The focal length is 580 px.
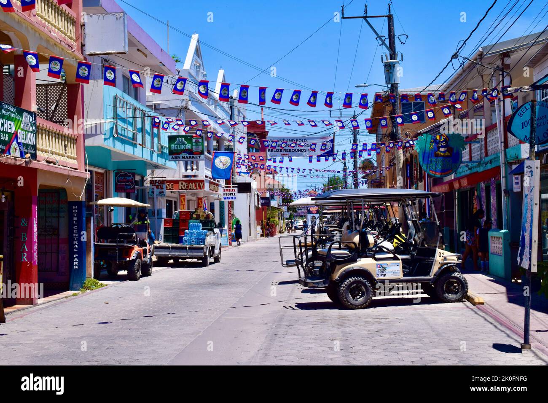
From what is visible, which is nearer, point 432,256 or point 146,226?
point 432,256

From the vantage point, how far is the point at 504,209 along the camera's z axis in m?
15.3

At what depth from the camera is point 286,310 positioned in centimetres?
1141

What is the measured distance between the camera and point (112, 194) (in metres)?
22.6

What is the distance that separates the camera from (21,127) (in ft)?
38.8

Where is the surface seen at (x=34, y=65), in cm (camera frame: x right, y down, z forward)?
(-502, -284, 1206)

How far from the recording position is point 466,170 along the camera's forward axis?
21.7 m

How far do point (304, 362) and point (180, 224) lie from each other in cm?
1636

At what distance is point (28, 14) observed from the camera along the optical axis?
494 inches

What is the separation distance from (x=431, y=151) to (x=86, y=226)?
11.2 metres

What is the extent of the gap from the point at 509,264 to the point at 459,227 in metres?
9.49

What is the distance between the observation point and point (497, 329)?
8859 millimetres

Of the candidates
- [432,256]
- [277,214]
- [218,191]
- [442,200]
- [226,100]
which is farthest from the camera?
[277,214]

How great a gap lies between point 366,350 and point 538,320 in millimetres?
3591

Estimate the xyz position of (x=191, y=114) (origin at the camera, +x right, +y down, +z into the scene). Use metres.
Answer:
(-4.79, -5.01, 33.34)

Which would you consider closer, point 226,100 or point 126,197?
point 226,100

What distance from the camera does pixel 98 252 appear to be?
17750 mm

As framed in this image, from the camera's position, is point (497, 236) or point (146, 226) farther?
point (146, 226)

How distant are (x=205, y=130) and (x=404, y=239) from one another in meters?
13.0

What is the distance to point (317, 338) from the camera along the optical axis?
8367 millimetres

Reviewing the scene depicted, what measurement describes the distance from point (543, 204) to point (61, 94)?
12811mm

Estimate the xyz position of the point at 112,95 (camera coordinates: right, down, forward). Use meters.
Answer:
(-5.31, -3.48, 18.92)

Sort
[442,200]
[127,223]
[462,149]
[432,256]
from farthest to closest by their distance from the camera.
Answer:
[442,200]
[127,223]
[462,149]
[432,256]
